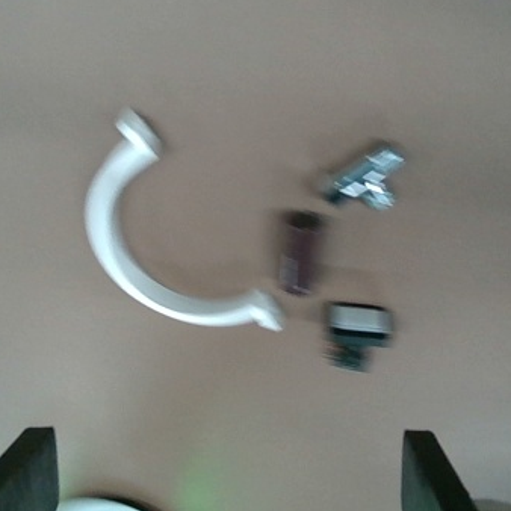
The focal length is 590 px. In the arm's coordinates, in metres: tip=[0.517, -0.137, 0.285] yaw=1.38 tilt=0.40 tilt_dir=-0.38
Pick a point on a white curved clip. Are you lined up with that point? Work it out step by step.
White curved clip: pixel (138, 150)
Where the gripper would land: (282, 140)
Offset right in the picture ≈ -0.100 m
Offset up in the picture ≈ -0.002 m
Picture right, in the arm's axes = (cos(yaw), sin(yaw)) = (cos(1.38), sin(1.38)) = (0.190, 0.982)
Picture up, in the arm's axes = (-sin(yaw), cos(yaw)) = (-0.982, 0.190)
Move = offset right · picture right + offset up · picture up = -0.100 · (0.190, 0.982) + (-0.002) · (-0.982, 0.190) = (-0.017, -0.099) m
Goal = tip + move = (0.517, -0.137) + (-0.017, -0.099) = (0.500, -0.236) m
Distance to move = √((-0.017)² + (-0.099)²) = 0.100 m
Lined up (within 0.02 m)? 0.100 ≥ 0.02, so no
